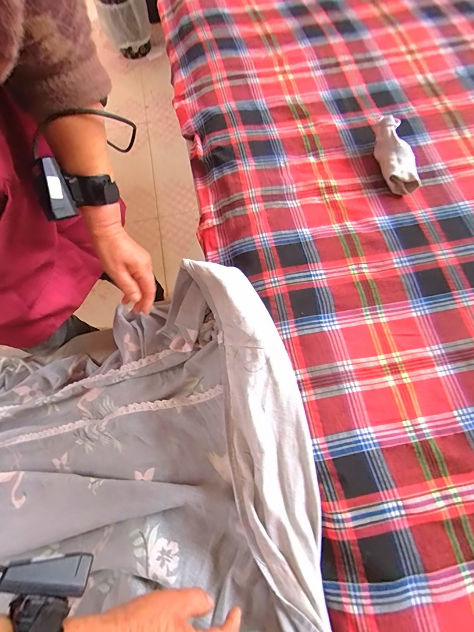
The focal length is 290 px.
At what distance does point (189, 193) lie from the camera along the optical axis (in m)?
1.240

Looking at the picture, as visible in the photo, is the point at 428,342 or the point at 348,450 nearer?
the point at 348,450

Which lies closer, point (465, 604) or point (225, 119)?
point (465, 604)

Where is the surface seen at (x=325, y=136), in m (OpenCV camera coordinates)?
(0.178, -0.360, 0.572)

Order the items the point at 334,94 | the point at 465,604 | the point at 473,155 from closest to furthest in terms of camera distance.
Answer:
the point at 465,604, the point at 473,155, the point at 334,94

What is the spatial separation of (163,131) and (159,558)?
1506 mm

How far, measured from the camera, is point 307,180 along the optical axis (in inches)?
20.90

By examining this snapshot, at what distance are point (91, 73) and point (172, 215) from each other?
33.82 inches

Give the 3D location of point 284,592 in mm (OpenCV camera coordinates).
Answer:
(54, 317, 327)

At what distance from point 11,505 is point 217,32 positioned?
1.127m

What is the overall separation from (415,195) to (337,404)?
1.291 ft

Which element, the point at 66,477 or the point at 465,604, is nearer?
the point at 465,604

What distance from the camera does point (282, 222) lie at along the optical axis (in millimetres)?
499

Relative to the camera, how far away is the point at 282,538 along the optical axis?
0.342 m

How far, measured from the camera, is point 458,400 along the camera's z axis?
0.401m

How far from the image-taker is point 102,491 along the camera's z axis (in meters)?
0.485

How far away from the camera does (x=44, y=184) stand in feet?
1.101

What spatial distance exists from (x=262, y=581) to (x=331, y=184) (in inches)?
23.85

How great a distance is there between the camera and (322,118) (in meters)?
0.576

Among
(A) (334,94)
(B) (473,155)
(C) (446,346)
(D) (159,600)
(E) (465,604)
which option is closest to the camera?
(D) (159,600)

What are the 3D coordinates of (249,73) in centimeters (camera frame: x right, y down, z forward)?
(2.7, -52.3, 61.7)

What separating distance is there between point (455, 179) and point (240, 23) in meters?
0.600

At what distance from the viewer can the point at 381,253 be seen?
1.569 ft
